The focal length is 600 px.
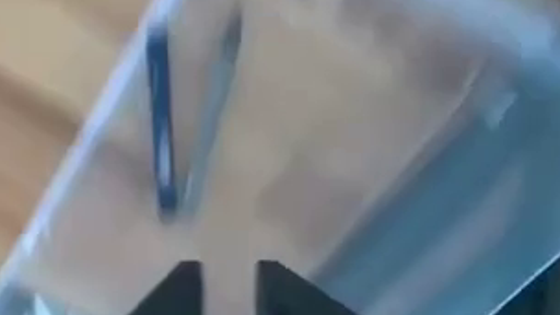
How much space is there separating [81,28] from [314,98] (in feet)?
0.32

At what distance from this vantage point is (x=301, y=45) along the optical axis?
23.8 centimetres

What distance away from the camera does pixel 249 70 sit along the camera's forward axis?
0.785 ft

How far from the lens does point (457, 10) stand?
243mm

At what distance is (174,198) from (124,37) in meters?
0.07

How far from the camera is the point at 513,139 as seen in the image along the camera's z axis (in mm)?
265

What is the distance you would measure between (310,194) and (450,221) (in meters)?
0.06

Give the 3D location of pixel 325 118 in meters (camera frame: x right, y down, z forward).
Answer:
(0.017, -0.016, 0.255)

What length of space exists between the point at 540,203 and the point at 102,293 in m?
0.19

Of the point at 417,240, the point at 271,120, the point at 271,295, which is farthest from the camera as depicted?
the point at 417,240

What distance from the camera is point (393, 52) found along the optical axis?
24.6cm

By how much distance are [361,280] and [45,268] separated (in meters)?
0.15

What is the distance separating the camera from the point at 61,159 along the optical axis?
0.796 feet

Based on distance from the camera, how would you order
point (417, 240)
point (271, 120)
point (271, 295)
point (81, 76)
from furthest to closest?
point (417, 240), point (271, 120), point (81, 76), point (271, 295)

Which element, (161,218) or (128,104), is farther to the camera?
(161,218)

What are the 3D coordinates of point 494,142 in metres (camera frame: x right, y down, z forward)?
(0.088, -0.006, 0.269)

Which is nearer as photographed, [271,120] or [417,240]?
[271,120]

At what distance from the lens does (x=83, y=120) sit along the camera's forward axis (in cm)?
23.7

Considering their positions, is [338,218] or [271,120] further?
[338,218]

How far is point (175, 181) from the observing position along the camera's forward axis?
25.6 centimetres

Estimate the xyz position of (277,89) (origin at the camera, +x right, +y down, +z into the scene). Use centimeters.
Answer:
(-0.2, -2.7, 24.5)

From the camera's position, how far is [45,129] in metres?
0.24

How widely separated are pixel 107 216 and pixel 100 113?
50 mm
